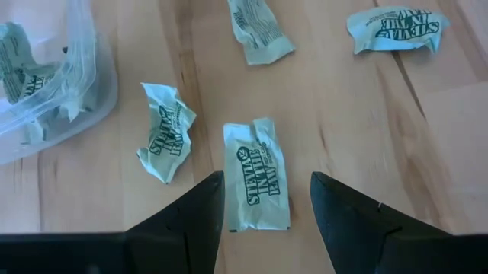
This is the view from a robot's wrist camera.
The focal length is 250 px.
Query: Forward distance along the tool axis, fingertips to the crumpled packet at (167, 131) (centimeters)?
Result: 4.0 centimeters
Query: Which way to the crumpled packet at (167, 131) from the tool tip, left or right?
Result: left
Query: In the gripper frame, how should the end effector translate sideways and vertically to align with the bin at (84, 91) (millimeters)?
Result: left by 91 millimeters; up by 36 millimeters
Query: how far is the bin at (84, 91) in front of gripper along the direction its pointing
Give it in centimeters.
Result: 2.7 centimeters
